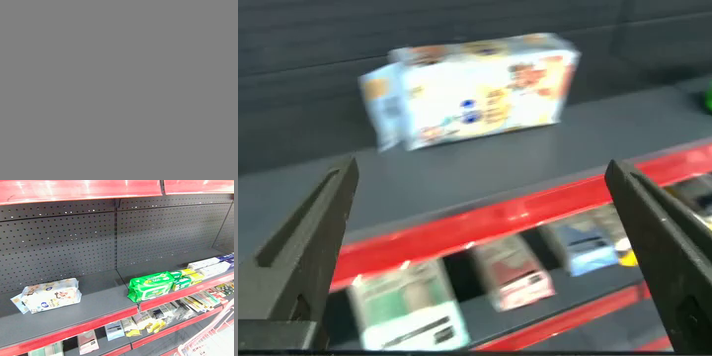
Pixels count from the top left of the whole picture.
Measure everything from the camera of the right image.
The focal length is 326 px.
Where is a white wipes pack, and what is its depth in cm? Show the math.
Location: (475, 89)
Edges: (465, 42), (482, 136)
Apparent span = √((482 - 465)² + (136 - 42)²) = 96 px
True span ≈ 11.5 cm
Depth = focal length × true span / apparent span = 326 × 11.5 / 96 = 39.1 cm
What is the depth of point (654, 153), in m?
0.39
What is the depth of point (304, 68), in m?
0.50
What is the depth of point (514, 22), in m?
0.55
